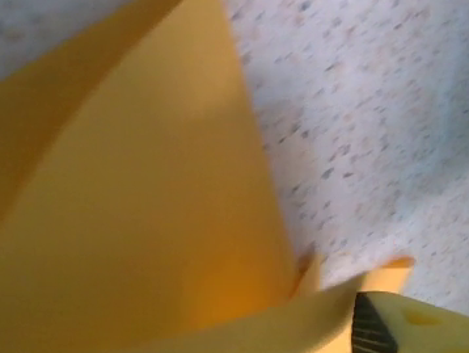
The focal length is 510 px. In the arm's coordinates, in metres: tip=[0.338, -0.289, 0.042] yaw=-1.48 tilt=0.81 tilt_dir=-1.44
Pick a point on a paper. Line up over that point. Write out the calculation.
Paper: pixel (72, 240)
Going straight down, the gripper lands at: (168, 252)
Error right in the image: about -0.020 m
Error up in the image: about 0.014 m
Image right, in the arm's axes = (cos(yaw), sin(yaw)) = (cos(-1.48), sin(-1.48)) = (0.091, -0.996)
Image up, in the arm's axes = (-sin(yaw), cos(yaw)) = (0.996, 0.091)
Move = error right * image right + error up * image up = -0.020 * (0.091, -0.996) + 0.014 * (0.996, 0.091) = (0.012, 0.021) m
Goal = tip + move = (0.338, -0.289) + (0.012, 0.021) = (0.350, -0.268) m
Length of the move = sqrt(0.012^2 + 0.021^2) = 0.024 m
Lined up to begin with (within 0.02 m)? 0.024 >= 0.02, so no
